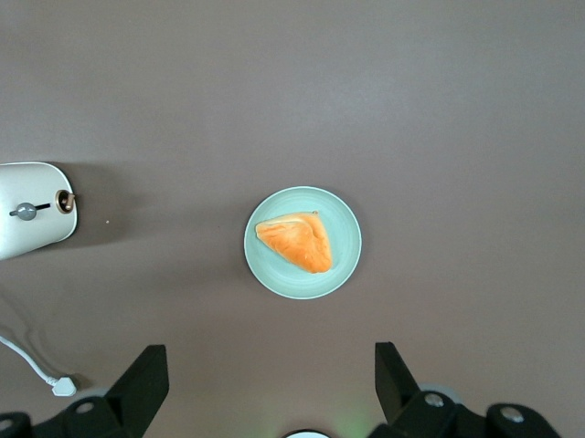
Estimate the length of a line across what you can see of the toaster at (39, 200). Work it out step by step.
Real size: about 13.9 cm
Edge pixels: (39, 162), (39, 248)
Size in pixels = 248 - 162 = 86 px
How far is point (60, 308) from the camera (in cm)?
64.5
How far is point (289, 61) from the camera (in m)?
0.566
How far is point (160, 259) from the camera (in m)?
0.629
